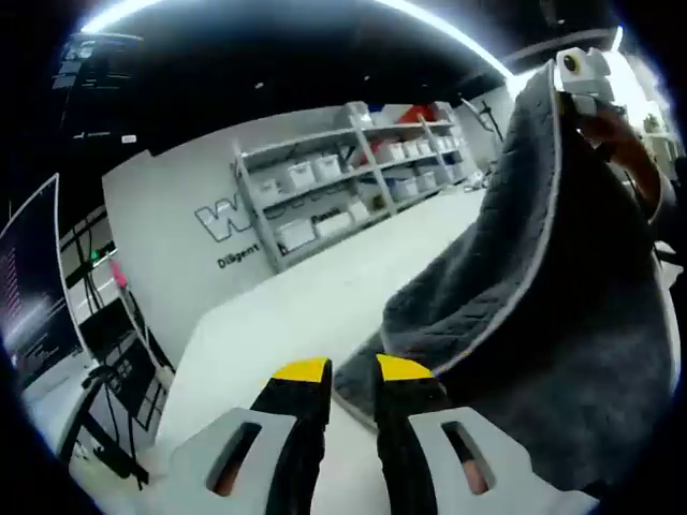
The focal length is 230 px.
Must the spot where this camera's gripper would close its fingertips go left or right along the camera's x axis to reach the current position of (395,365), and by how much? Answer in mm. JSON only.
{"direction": "right", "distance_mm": 25}

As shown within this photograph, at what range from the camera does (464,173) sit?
388.0 centimetres

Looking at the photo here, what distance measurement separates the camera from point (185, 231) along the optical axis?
2081 millimetres

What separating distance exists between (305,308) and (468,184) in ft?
3.83

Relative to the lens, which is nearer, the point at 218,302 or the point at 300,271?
the point at 300,271

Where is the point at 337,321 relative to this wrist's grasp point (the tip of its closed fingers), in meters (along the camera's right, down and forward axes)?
(-0.013, 0.049, 0.218)

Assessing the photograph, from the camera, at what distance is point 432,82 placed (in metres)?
3.20

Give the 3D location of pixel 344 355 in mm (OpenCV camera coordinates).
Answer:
(-4, 115, 247)

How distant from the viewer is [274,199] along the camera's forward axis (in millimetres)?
2197

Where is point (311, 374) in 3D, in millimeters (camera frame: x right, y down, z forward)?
(-16, 53, 91)

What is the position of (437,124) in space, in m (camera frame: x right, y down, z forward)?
(1.619, -2.380, 3.383)

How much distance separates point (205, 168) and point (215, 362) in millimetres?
2683

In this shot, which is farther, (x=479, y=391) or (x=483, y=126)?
(x=483, y=126)

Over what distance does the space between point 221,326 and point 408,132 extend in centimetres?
398.2

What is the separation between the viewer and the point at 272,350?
32.7 cm

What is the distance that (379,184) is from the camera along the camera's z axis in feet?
8.64

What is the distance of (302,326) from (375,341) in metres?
0.17

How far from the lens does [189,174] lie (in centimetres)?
210.0

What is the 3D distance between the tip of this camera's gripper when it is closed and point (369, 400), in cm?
8.5

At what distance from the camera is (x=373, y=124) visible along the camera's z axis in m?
2.74

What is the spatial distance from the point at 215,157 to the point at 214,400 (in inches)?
113.49

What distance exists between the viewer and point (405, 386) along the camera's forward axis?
0.08 metres

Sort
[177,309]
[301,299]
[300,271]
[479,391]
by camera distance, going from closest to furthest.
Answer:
[479,391] < [301,299] < [300,271] < [177,309]

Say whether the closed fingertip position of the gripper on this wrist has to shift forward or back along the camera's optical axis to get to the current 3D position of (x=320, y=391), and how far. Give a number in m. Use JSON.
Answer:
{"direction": "back", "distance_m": 0.043}

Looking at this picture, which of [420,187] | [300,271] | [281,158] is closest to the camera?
[300,271]

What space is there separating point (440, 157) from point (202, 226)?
11.882 ft

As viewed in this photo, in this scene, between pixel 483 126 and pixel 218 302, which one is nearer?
pixel 483 126
